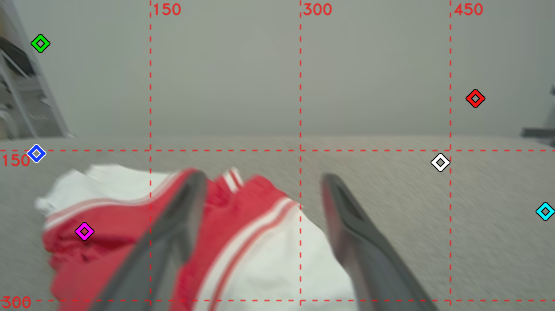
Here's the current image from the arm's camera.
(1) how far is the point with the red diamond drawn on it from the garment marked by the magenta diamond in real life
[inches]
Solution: Close to 25.6 inches.
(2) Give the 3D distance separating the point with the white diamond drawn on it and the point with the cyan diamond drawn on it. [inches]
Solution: My estimate is 4.1 inches.
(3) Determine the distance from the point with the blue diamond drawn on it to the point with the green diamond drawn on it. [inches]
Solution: About 15.0 inches.
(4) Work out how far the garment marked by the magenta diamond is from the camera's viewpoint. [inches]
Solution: 8.5 inches.
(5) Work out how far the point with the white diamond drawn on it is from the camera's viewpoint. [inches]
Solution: The point with the white diamond drawn on it sits about 14.1 inches away.
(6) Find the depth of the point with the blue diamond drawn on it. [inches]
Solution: Its depth is about 15.7 inches.
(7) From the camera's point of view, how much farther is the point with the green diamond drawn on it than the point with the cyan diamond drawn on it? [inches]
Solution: Around 12.7 inches, I think.
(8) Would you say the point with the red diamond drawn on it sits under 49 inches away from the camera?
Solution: yes
